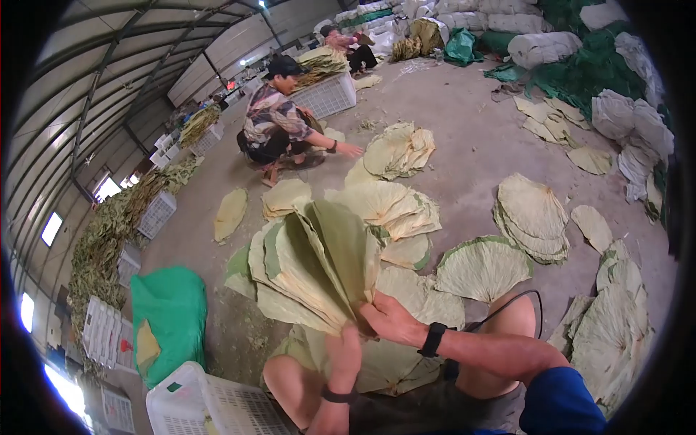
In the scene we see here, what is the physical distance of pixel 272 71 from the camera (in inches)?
44.37

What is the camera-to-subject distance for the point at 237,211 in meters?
1.675

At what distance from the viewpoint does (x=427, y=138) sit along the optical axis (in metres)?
1.260

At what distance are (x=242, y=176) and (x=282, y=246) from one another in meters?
1.978

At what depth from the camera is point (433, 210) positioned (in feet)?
3.022

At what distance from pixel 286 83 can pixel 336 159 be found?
0.607 m

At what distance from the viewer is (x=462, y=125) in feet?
3.914

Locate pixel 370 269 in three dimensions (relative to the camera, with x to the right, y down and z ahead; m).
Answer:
(0.036, 0.089, 0.303)

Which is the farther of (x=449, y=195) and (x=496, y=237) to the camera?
(x=449, y=195)

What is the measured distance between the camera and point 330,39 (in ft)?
7.074

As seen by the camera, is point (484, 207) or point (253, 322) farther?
point (253, 322)

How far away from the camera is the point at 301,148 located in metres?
1.477

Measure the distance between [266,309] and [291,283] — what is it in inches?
2.17

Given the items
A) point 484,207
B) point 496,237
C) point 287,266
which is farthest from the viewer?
point 484,207

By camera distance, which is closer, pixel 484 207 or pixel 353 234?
pixel 353 234

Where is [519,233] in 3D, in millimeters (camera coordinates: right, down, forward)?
(703, 111, 683)

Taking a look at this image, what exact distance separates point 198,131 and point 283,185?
3102mm

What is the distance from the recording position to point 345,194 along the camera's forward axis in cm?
116.0

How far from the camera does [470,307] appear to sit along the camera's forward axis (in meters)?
0.643

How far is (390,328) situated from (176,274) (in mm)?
1535

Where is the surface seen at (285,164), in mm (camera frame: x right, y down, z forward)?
(-447, -323, 1653)

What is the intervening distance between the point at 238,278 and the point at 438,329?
0.988 feet

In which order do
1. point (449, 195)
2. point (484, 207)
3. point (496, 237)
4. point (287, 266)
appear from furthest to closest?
point (449, 195)
point (484, 207)
point (496, 237)
point (287, 266)
